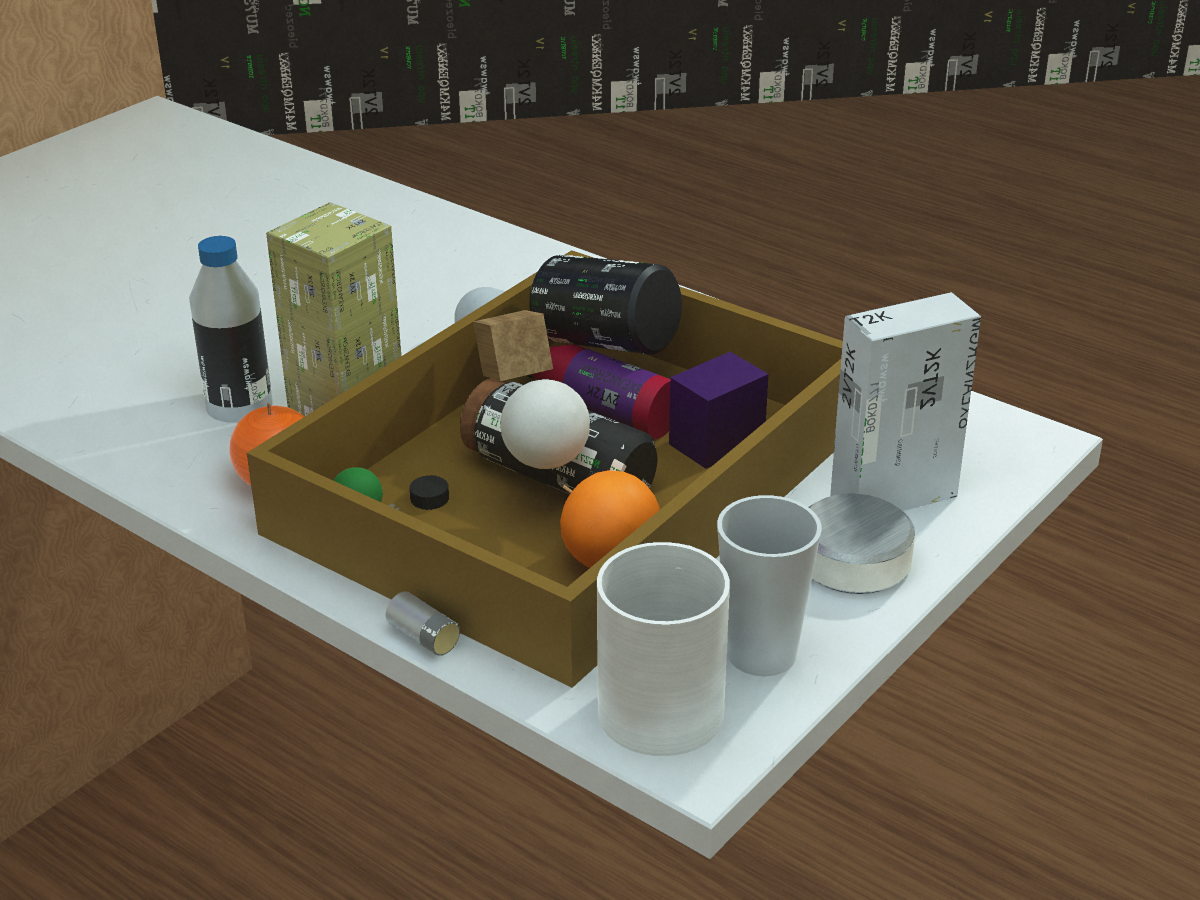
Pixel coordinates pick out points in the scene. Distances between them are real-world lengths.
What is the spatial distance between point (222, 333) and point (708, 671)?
0.541 metres

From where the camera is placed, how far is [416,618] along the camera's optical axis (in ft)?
4.006

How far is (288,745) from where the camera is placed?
2433mm

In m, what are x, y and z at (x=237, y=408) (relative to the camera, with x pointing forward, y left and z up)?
(1.467, 0.302, 0.035)

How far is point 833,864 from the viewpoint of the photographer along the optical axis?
2245mm

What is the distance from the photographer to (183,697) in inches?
97.22

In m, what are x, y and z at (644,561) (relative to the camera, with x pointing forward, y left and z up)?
(1.152, -0.029, -0.073)

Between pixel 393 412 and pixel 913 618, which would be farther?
pixel 393 412

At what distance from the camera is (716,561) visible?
3.712ft

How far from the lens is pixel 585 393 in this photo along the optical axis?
1.446 meters

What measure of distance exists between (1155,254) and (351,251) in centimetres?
266.8

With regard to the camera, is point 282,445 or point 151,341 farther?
point 151,341

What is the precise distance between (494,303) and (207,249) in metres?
0.242

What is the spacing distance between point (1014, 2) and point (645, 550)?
3460mm

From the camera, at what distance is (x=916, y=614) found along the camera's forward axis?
4.130ft

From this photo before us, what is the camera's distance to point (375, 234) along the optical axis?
1.352 meters

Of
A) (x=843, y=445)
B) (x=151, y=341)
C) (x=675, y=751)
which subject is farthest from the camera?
(x=151, y=341)

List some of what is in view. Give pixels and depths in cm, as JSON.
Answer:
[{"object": "ball", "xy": [545, 424], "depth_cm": 127.9}, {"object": "block", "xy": [716, 407], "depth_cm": 138.3}]
